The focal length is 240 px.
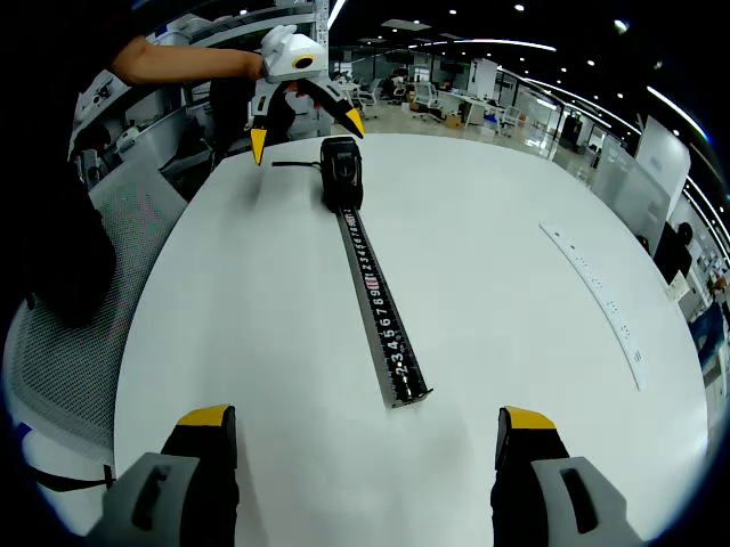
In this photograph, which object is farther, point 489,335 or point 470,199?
point 470,199

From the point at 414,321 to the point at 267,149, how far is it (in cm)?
57.0

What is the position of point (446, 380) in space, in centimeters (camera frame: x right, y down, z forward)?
(5.6, 6.3, 15.8)

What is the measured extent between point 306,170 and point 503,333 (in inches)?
15.67

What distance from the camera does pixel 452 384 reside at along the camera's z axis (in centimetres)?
15.5

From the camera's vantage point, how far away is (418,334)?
7.28 inches

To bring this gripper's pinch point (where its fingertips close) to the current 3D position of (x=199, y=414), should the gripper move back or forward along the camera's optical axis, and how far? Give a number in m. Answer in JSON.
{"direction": "back", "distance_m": 0.041}

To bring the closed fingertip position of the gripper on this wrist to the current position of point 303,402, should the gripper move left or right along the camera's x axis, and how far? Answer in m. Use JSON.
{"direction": "left", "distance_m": 0.047}

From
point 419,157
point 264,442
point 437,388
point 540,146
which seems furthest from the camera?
point 540,146

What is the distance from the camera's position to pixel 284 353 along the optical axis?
0.550 feet

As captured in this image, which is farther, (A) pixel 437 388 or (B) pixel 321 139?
(B) pixel 321 139

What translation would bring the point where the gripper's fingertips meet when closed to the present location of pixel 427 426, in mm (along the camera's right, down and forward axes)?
(34, 26, 10)

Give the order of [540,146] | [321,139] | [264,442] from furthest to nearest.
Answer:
[540,146] > [321,139] > [264,442]

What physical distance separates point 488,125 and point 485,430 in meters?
5.224

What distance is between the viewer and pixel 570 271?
0.235m

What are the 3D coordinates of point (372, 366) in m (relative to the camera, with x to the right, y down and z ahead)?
(0.003, 0.053, 0.166)

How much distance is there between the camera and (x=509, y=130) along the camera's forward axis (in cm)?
349.8

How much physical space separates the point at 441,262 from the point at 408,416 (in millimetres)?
151

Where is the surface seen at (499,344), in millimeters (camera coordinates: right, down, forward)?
(108, 44, 175)

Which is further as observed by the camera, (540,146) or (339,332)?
(540,146)

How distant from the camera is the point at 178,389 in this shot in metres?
0.138

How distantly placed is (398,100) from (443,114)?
3.853ft

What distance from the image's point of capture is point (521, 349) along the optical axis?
0.558 ft

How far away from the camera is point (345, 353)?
0.561 feet

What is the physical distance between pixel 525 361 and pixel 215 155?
52.25 inches

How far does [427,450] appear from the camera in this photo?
0.411 ft

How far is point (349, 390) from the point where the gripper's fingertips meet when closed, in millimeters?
32
